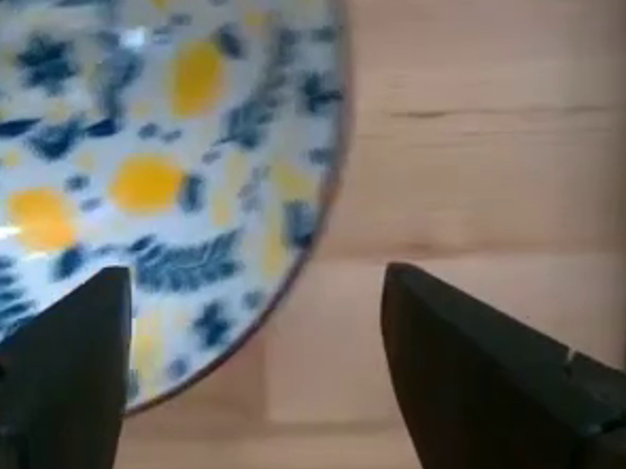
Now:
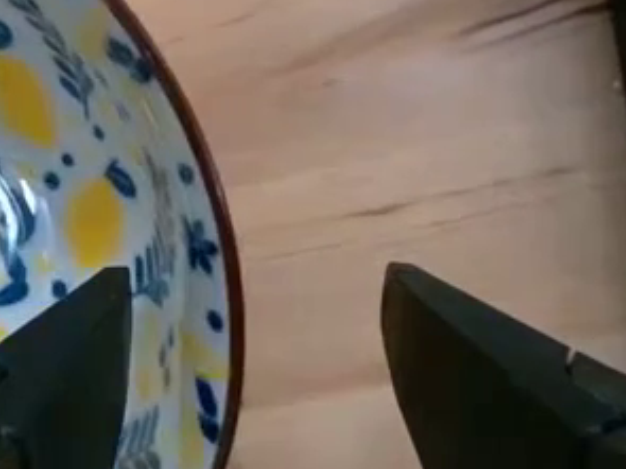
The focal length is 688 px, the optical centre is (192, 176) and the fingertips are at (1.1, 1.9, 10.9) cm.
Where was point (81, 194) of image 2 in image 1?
[187, 51]
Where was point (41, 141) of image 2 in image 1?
[159, 0]
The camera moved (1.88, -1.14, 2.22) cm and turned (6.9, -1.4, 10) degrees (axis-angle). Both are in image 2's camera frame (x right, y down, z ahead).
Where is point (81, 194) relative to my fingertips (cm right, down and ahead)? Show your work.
Match in image 1: (187, 51)
Lens distortion: small
Corrected for the turn = (187, 51) rotated by (-6.9, 1.4, -10) degrees = (190, 136)
Shift in x = 190 - 81 = 109 px
Pixels from centre = 190 - 192 = -2 px
Depth = (focal length * move right - pixels from centre * move ahead) / shift = (688 * 1.88 - (-2) * 2.22) / 109 = (1293.44 - (-4.44)) / 109 = 1297.88 / 109 = 11.9 cm
Right of the camera = (x - centre x) * depth / focal length = (81 - 192) * 11.9 / 688 = -1.9 cm
Down from the camera = (y - centre y) * depth / focal length = (194 - 176) * 11.9 / 688 = 0.3 cm
From the fingertips = (right, down, depth) - fingertips = (-1.9, 0.3, 11.9) - (1.1, 1.9, 10.9) = (-3.0, -1.6, 1.0) cm
Between the fingers? maybe
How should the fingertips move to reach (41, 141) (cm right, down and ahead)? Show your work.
Match in image 1: (159, 0)
Lens distortion: small
Corrected for the turn = (159, 0) rotated by (-6.9, 1.4, -10) degrees = (154, 92)
Shift in x = 154 - 41 = 113 px
Pixels from centre = 154 - 192 = -38 px
Depth = (focal length * move right - pixels from centre * move ahead) / shift = (688 * 1.88 - (-38) * 2.22) / 113 = (1293.44 - (-84.36)) / 113 = 1377.8 / 113 = 12.2 cm
Right of the camera = (x - centre x) * depth / focal length = (41 - 192) * 12.2 / 688 = -2.7 cm
Down from the camera = (y - centre y) * depth / focal length = (141 - 176) * 12.2 / 688 = -0.6 cm
From the fingertips = (right, down, depth) - fingertips = (-2.7, -0.6, 12.2) - (1.1, 1.9, 10.9) = (-3.8, -2.5, 1.3) cm
Between the fingers? no
